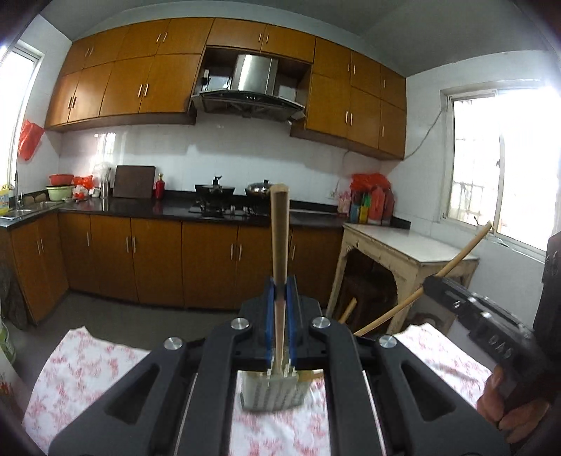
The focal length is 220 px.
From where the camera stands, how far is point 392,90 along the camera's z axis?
5.378 feet

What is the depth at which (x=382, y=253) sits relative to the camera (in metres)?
1.117

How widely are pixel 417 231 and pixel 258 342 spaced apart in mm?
2062

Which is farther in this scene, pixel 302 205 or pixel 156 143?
pixel 302 205

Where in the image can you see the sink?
(21, 212)

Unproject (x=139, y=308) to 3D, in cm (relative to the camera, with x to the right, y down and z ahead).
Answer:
(-109.7, 62.1, 133.6)

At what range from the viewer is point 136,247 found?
49.04 inches

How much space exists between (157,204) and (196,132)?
73.2 cm

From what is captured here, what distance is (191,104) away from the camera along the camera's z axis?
1.340 m

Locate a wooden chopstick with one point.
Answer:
(279, 238)

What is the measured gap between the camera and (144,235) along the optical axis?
124.3cm

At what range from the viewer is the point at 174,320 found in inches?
52.65

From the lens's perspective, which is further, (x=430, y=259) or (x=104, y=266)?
(x=104, y=266)

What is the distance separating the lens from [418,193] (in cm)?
169.8

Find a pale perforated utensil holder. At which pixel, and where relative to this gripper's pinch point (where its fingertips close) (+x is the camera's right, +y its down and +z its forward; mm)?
(272, 395), offset (-13, 255, 162)

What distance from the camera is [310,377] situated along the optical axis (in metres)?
0.302

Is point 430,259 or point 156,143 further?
point 156,143

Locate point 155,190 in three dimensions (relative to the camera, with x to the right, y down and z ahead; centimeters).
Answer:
(-110.6, -33.7, 166.7)

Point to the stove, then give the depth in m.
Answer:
(224, 210), 1.539 m

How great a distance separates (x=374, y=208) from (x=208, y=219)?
145.8 cm

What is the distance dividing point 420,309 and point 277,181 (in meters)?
1.730
